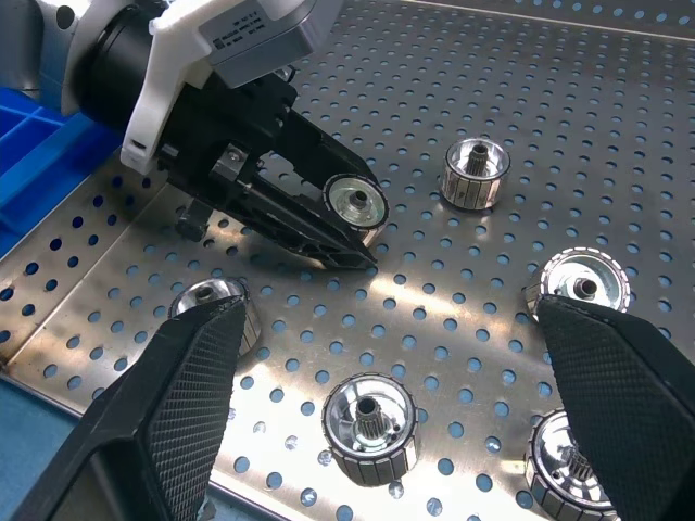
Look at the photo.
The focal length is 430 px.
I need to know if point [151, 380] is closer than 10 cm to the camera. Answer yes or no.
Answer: yes
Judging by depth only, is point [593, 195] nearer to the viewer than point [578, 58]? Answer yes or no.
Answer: yes
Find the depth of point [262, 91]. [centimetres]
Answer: 18.7 cm.
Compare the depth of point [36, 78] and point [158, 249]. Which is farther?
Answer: Point [158, 249], by depth.
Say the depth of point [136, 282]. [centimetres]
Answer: Depth: 23.5 cm.
